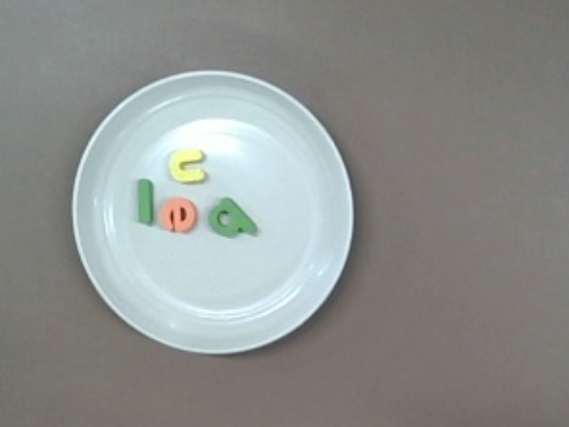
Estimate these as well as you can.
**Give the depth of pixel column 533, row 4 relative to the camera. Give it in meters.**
0.537 m

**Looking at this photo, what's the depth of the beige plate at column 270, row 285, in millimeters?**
550 mm

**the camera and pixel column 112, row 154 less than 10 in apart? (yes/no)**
no

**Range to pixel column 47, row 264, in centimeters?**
56.8 cm

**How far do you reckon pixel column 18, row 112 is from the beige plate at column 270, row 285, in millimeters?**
223 mm

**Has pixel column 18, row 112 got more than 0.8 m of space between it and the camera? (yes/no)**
no

